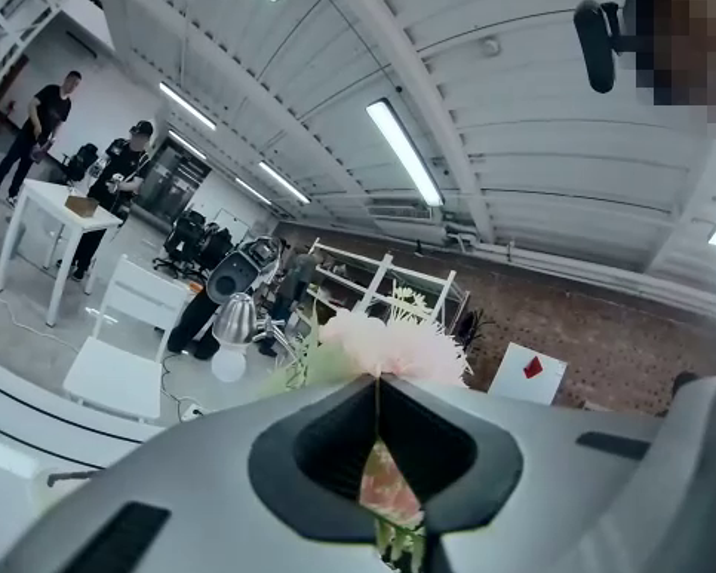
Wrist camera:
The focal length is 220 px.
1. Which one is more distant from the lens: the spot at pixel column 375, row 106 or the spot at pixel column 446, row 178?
the spot at pixel column 446, row 178
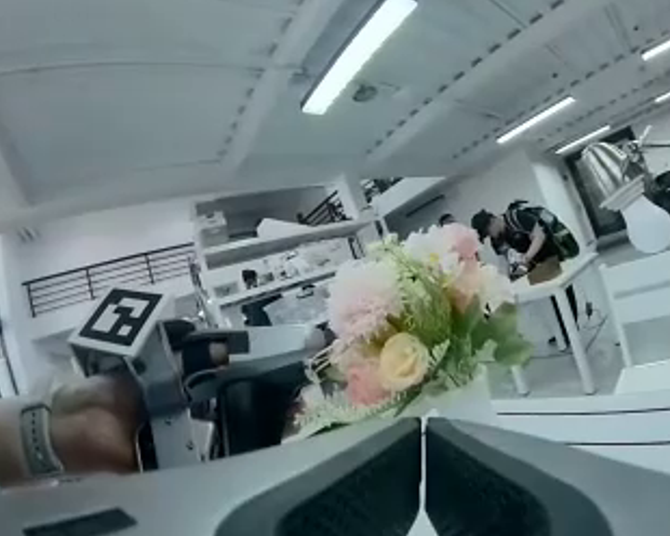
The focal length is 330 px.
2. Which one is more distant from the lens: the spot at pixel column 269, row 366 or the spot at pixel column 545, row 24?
the spot at pixel column 545, row 24
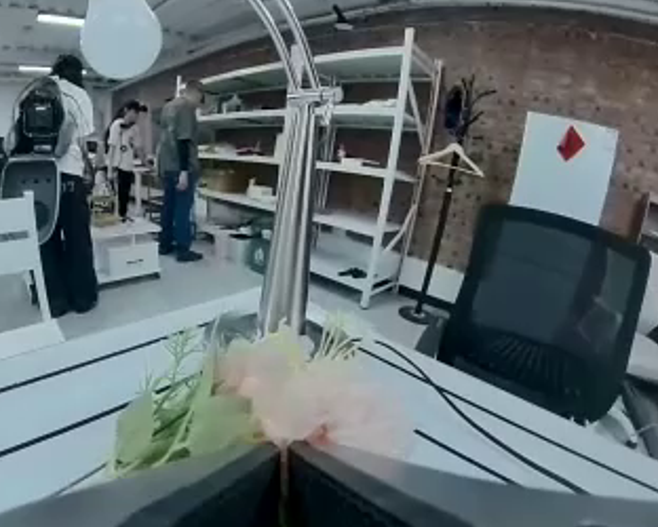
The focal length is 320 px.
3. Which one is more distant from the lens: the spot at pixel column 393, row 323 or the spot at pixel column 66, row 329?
the spot at pixel column 393, row 323
